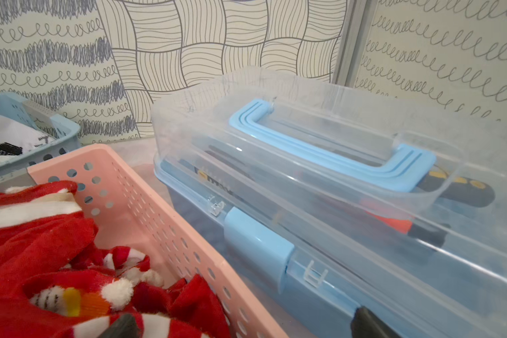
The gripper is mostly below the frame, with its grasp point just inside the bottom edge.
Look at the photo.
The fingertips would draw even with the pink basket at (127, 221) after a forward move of 141 mm.
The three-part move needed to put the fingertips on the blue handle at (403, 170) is 84 mm right, 47 mm up and 48 mm forward.
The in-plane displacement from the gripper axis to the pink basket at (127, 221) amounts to 124 mm left and 44 mm down.
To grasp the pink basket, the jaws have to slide left.
